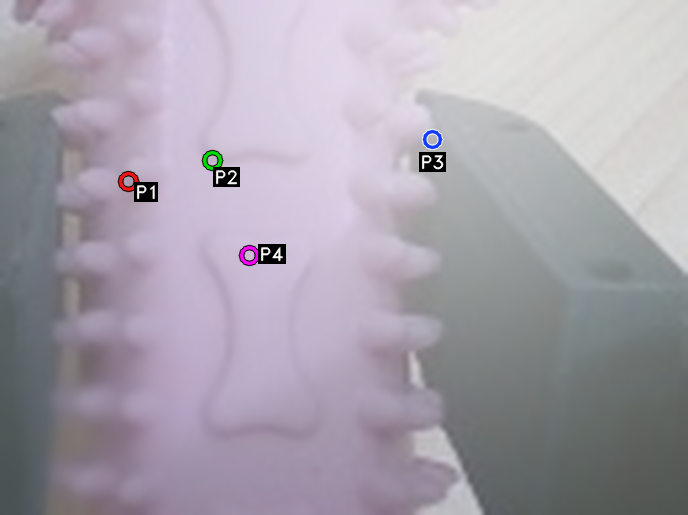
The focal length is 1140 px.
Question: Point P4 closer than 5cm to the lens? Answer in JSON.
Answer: {"value": false}

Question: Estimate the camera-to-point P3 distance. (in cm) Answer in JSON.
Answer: {"value_cm": 9.5}

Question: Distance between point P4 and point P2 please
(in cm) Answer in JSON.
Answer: {"value_cm": 0.7}

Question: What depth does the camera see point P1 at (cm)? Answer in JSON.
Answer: {"value_cm": 8.1}

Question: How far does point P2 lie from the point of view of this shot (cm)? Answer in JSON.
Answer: {"value_cm": 8.3}

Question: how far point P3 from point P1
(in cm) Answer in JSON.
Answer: {"value_cm": 2.7}

